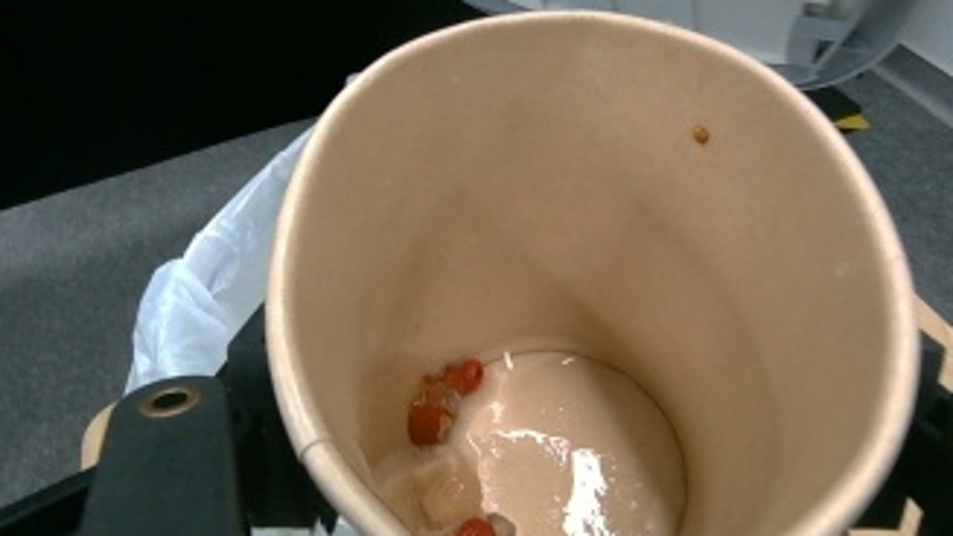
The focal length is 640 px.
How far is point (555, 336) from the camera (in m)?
0.17
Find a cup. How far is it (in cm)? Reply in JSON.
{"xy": [575, 184], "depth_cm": 13.1}
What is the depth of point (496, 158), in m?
0.12
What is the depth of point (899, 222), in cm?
130.5
